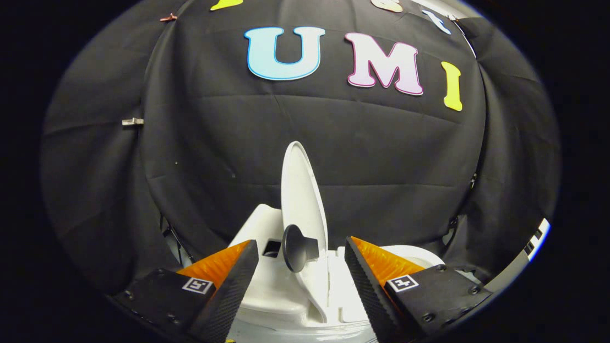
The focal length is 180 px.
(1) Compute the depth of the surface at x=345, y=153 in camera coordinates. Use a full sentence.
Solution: Seen from the camera, the surface at x=345, y=153 lies at a depth of 69.4 centimeters.
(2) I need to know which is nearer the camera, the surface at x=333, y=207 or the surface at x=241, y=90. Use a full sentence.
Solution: Of the two, the surface at x=333, y=207 and the surface at x=241, y=90, the one nearest the camera is the surface at x=241, y=90.
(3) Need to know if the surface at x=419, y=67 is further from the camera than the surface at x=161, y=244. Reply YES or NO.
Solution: NO.
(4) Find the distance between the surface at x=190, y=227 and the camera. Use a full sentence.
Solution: The photo places the surface at x=190, y=227 at a depth of 78.5 centimeters.
